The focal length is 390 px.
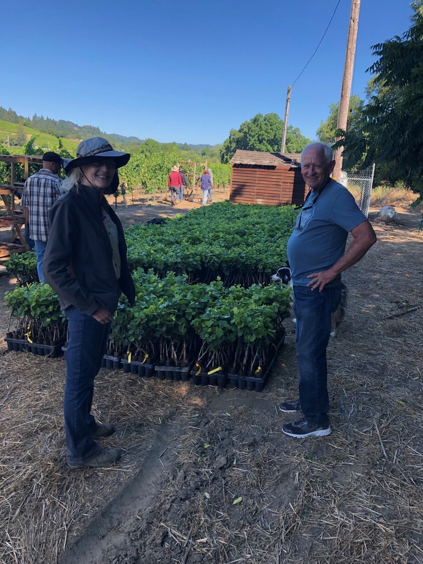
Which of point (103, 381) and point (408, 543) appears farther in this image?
point (103, 381)

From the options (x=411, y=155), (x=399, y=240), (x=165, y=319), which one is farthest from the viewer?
(x=399, y=240)

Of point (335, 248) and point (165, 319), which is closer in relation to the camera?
point (335, 248)

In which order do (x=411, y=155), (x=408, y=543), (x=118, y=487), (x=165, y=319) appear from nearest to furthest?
(x=408, y=543), (x=118, y=487), (x=165, y=319), (x=411, y=155)

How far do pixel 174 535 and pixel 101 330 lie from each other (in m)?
1.37

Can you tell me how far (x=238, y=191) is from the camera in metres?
23.0

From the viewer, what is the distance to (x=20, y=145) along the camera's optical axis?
6131 centimetres

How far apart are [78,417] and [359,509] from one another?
1.99 meters

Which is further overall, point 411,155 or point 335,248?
point 411,155

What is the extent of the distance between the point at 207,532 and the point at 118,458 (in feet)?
3.03

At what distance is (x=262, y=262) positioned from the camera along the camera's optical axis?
6887mm

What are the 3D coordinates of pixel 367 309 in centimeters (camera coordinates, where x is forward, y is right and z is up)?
(675, 272, -49)

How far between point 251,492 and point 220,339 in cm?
153

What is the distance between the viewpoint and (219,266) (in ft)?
23.9

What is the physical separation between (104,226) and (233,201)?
69.0ft

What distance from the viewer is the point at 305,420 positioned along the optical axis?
3.34 m

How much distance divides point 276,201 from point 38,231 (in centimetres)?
1831

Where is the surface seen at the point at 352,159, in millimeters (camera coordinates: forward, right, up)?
(6227, 2265, 1972)

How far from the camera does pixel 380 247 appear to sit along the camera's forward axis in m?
13.3

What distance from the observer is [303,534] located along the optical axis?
7.84 feet

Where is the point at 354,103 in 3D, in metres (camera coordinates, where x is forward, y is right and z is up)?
(41.03, 15.16, 18.96)

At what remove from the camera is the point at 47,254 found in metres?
2.38

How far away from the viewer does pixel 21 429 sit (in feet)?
10.9
